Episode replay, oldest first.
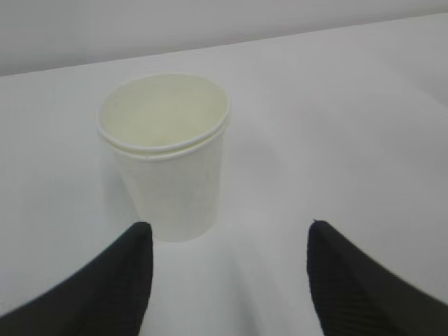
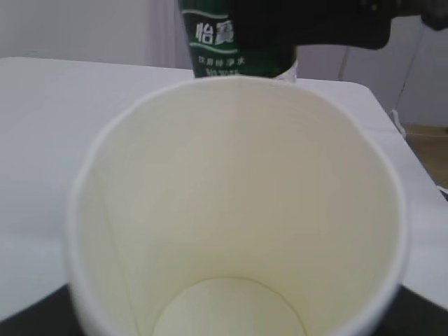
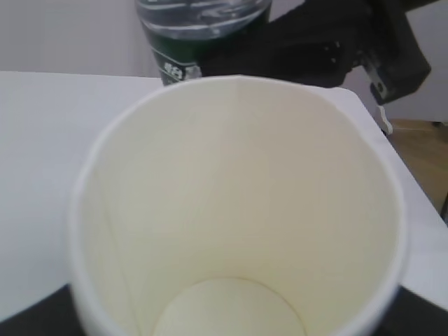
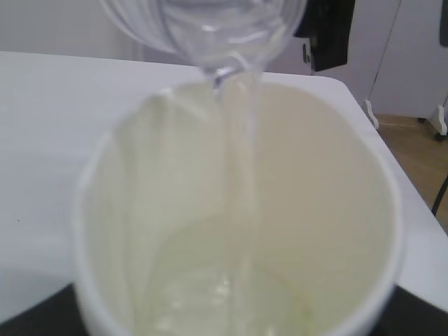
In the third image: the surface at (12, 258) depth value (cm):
23
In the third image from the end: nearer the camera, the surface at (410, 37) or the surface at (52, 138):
surface at (52, 138)
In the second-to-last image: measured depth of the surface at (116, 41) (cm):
105
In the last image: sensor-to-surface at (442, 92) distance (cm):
170
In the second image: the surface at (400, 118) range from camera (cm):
171
